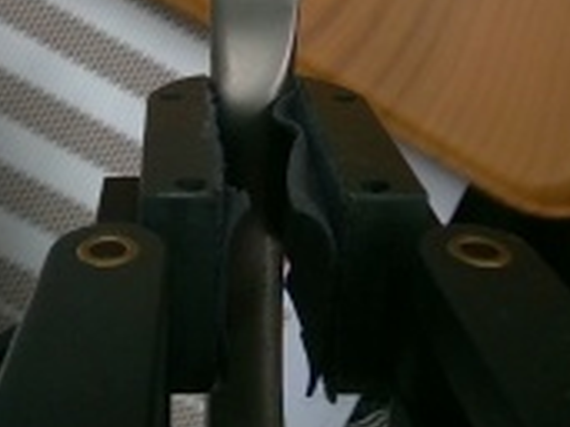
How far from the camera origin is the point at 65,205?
0.19m

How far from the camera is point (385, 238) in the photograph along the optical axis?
82 mm

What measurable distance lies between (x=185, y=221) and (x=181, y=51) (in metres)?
0.13

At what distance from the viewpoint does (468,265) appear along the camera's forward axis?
0.08 m

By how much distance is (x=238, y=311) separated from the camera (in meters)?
0.10

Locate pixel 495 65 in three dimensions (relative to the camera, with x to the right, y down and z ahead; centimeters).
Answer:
(6.2, -4.5, 22.3)

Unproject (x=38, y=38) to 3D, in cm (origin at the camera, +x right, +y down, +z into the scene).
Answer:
(-6.8, -4.8, 19.2)

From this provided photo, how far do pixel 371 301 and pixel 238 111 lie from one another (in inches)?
1.39

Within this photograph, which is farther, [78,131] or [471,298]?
[78,131]

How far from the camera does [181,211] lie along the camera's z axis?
0.08 metres

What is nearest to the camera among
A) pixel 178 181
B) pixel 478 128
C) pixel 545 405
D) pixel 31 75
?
pixel 545 405

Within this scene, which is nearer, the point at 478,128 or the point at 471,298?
the point at 471,298

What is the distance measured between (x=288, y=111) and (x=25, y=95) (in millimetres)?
115

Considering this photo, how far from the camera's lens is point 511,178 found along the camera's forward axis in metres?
0.23

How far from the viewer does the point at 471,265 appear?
76 millimetres

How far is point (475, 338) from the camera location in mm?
65

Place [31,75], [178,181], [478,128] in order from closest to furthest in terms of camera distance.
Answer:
1. [178,181]
2. [31,75]
3. [478,128]

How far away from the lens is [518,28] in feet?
0.74

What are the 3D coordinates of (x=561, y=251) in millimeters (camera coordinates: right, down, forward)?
(87, 12, 244)

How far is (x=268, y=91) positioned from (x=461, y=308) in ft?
0.15

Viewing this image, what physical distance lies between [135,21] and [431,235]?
14.2 cm

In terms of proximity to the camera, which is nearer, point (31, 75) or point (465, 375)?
point (465, 375)
